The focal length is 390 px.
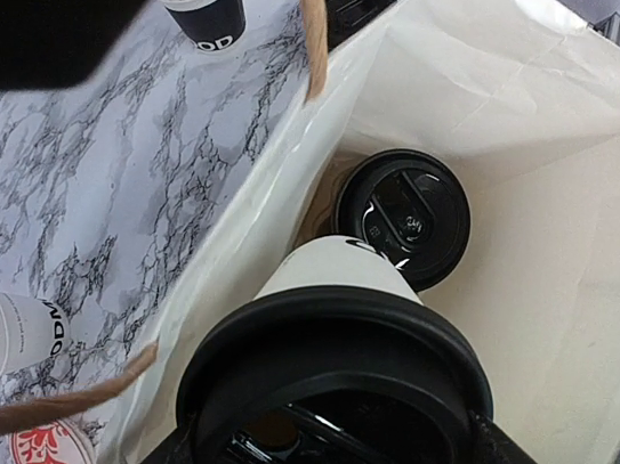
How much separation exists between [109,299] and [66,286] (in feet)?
0.20

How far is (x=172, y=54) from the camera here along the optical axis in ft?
1.32

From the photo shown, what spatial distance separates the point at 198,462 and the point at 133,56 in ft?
1.53

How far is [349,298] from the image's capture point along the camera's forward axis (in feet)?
0.27

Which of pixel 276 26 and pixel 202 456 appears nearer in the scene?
pixel 202 456

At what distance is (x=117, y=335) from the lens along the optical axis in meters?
0.36

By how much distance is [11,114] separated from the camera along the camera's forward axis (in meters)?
0.41

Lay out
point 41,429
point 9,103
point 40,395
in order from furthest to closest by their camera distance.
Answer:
point 9,103
point 40,395
point 41,429

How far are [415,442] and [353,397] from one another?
1.9cm

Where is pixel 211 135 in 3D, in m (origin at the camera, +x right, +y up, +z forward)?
(-0.102, 0.100, 0.381)

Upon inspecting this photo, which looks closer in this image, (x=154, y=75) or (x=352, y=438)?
(x=352, y=438)

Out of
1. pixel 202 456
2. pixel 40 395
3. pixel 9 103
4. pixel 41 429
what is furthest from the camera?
pixel 9 103

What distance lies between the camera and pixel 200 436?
0.244 ft

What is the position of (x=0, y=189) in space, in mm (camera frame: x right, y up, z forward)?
(-408, 57, 394)

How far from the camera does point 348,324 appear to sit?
8.4cm

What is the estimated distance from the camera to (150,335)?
0.35 m

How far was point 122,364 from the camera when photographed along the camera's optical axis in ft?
1.16

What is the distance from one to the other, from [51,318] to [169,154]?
0.21 meters

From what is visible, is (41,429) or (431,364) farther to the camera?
(41,429)

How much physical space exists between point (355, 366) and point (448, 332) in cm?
2.5

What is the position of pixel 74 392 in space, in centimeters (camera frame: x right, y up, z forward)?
(-26.3, -17.6, 34.9)

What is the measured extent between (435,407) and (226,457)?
4.8 centimetres

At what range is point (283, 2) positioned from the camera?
0.40m
